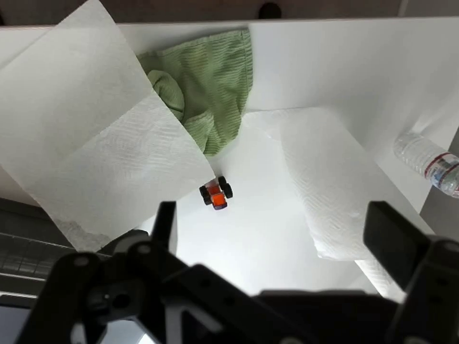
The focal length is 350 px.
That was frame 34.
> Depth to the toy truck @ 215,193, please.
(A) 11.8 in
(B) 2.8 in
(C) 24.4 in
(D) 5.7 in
(C)
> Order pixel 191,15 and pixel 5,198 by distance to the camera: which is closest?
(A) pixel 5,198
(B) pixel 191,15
(A)
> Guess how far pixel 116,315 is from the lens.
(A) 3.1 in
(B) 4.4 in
(B)
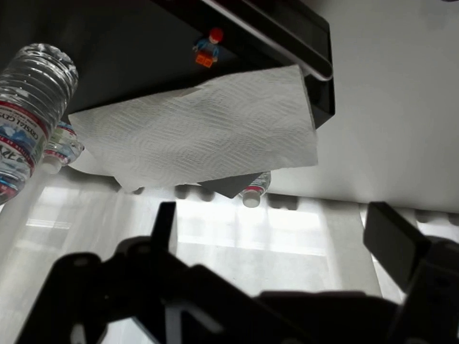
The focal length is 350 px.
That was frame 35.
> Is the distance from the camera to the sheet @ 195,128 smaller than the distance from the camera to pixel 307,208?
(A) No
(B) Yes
(B)
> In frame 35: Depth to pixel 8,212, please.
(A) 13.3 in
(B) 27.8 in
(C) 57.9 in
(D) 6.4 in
(B)
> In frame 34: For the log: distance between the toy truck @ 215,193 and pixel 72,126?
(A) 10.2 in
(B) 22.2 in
(A)
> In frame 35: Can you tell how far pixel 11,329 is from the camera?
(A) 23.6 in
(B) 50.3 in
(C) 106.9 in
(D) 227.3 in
(A)
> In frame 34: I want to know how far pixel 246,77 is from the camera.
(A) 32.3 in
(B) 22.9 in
(B)
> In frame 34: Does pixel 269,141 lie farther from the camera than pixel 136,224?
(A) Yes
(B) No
(A)
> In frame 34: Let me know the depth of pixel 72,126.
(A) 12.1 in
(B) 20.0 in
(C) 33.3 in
(B)
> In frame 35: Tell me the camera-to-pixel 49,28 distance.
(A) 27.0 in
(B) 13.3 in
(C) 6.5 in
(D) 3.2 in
(B)
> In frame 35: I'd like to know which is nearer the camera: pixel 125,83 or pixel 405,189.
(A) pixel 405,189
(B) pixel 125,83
(B)
